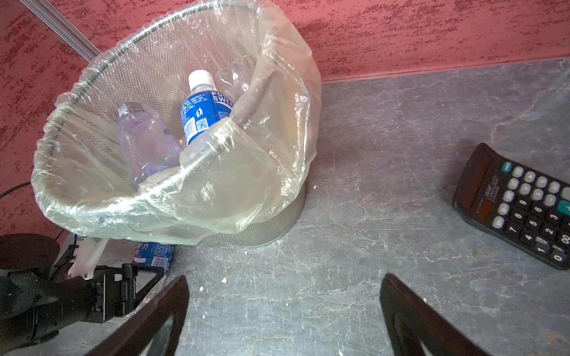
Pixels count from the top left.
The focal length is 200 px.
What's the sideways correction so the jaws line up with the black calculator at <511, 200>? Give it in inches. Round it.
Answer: About 13 inches right, I think.
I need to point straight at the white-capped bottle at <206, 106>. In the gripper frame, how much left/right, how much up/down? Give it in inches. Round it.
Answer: Move 3 inches left and 2 inches up.
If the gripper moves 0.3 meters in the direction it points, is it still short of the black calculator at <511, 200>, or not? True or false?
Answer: false
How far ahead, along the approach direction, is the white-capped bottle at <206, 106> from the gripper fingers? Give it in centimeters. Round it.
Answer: Around 16 centimeters to go.
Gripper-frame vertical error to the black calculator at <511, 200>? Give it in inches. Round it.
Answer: It's 3 inches down.
